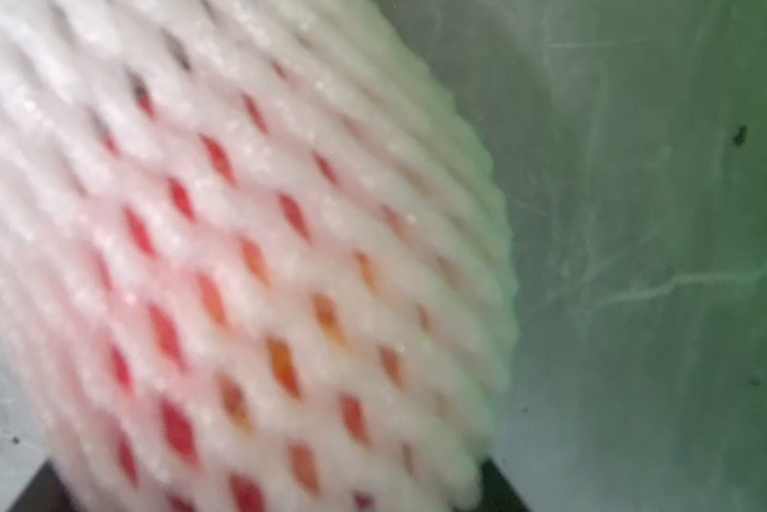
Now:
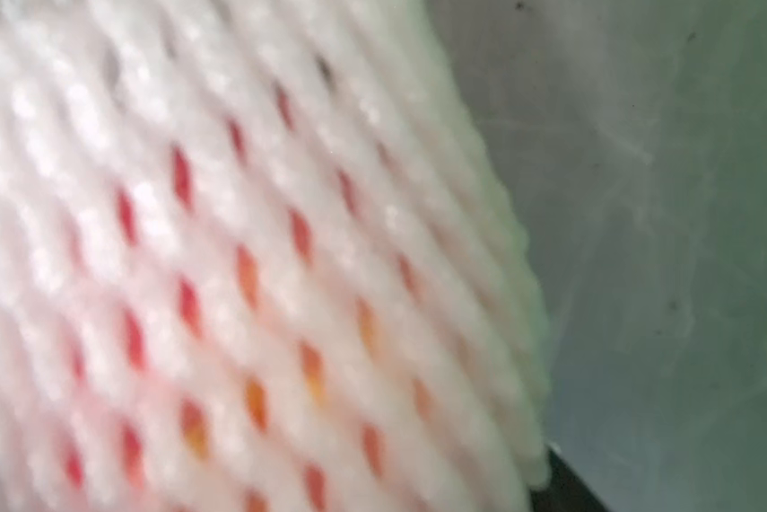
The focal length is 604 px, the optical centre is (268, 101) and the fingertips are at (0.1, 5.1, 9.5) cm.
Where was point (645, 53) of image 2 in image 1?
[411, 12]
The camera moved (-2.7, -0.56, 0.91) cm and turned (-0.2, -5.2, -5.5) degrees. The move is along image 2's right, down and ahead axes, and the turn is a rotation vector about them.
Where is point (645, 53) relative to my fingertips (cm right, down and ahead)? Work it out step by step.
Same point in image 1: (411, 12)
Lens distortion: small
With the camera's turn undone = (411, 12) rotated by (0.2, 5.2, 5.5) degrees = (479, 25)
Disparity in x = 479 - 645 = -166 px
Pixels from centre = 479 - 268 = 211 px
Depth = (focal length × move right - pixels from centre × move ahead) / disparity = (604 × (-2.7) - 211 × 0.91) / (-166) = (-1630.8 - 192.01) / (-166) = -1822.81 / (-166) = 11.0 cm
Right of the camera = (x - centre x) × depth / focal length = (645 - 268) × 11.0 / 604 = 6.9 cm
Down from the camera = (y - centre y) × depth / focal length = (53 - 101) × 11.0 / 604 = -0.9 cm
Offset = (right, down, depth) - fingertips = (6.9, -0.9, 11.0) - (0.1, 5.1, 9.5) = (6.8, -6.0, 1.5) cm
Would the fingertips close on that exact spot? no
